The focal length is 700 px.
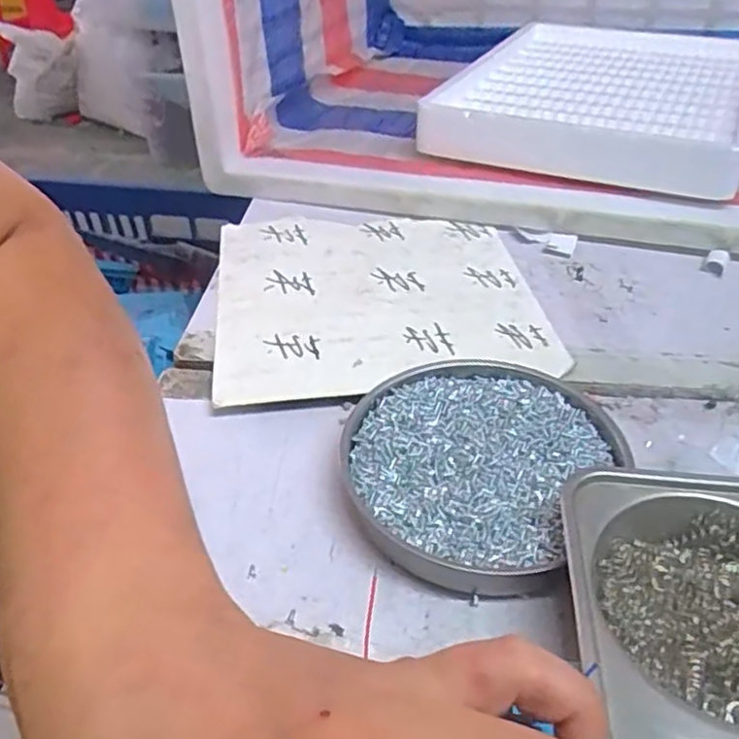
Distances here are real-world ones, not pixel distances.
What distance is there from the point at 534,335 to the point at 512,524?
6.28 inches

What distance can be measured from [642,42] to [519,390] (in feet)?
1.796

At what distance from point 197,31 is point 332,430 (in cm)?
34.1

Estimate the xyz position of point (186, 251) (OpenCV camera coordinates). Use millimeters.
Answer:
(-319, -205, 1232)

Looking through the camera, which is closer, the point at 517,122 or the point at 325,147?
the point at 517,122

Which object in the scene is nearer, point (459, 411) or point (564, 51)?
point (459, 411)

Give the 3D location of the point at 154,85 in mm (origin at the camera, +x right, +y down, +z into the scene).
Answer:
(-633, -837, 2097)

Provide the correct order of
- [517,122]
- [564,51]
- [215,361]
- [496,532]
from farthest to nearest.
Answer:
[564,51] → [517,122] → [215,361] → [496,532]

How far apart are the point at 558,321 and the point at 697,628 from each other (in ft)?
0.741

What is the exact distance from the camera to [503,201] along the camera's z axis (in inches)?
21.12

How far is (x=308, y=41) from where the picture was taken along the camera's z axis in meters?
0.701

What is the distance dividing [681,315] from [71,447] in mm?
376

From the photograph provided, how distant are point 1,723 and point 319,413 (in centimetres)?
20.2

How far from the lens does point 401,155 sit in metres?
0.594

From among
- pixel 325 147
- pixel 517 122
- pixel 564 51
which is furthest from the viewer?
pixel 564 51

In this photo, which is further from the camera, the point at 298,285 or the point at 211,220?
the point at 211,220

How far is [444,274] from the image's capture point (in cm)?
49.1

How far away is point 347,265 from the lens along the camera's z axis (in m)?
0.501

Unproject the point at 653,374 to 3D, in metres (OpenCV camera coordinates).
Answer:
(0.166, 0.003, 0.404)

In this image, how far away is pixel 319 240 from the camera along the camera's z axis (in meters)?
0.530

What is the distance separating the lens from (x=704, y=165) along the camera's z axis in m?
0.495

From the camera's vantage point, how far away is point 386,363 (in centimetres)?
40.8

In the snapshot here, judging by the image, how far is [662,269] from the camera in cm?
50.2
